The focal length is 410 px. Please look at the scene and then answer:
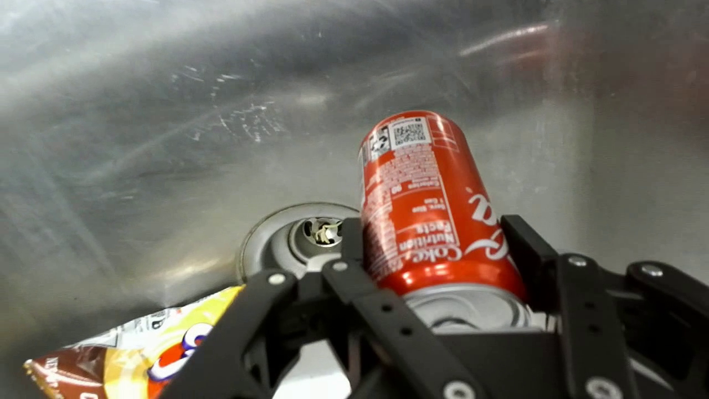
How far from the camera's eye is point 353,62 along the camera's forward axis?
201 millimetres

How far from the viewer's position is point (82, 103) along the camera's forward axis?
0.199m

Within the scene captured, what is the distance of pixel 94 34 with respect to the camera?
0.189 metres

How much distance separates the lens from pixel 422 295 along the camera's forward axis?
4.78 inches

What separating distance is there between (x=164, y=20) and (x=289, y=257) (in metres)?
0.161

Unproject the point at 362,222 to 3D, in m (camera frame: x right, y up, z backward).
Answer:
(0.002, -0.009, -0.161)

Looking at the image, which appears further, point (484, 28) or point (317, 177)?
point (317, 177)

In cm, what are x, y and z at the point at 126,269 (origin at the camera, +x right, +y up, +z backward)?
(-14.6, -4.4, -25.7)

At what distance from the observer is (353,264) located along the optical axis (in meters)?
0.125

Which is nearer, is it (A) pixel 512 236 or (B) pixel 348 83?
(A) pixel 512 236

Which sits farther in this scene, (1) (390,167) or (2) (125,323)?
(2) (125,323)

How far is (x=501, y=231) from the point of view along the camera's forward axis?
0.485ft

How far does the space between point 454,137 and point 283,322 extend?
0.109m

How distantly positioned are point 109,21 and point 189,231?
121 millimetres

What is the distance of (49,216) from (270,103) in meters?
0.140

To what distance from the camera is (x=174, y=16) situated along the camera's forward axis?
0.186m

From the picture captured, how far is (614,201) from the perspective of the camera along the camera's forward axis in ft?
0.798
